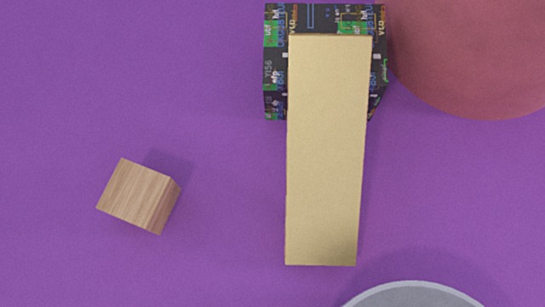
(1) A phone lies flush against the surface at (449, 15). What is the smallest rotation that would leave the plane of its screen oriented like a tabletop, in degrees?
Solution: 89°.
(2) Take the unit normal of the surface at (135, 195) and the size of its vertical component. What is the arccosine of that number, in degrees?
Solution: 0°.
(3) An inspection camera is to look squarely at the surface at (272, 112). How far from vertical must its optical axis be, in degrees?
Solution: 90°.
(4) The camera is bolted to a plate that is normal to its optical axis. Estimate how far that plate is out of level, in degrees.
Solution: 16°.
